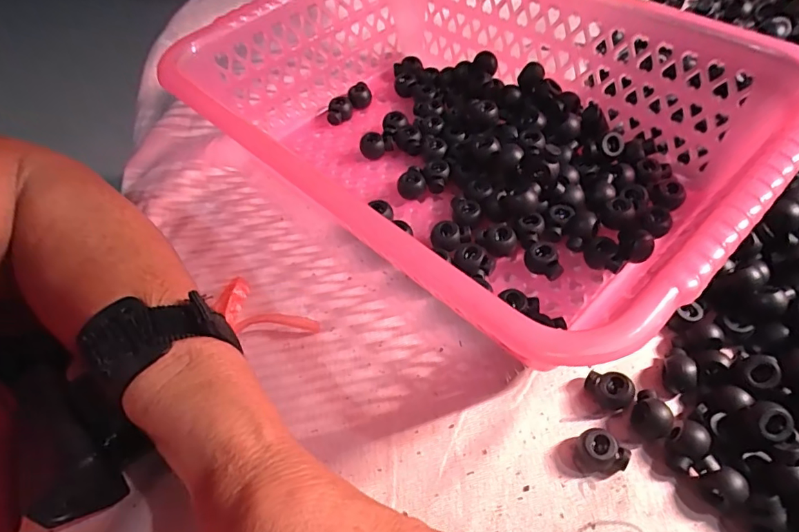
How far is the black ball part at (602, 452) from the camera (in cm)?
21.4
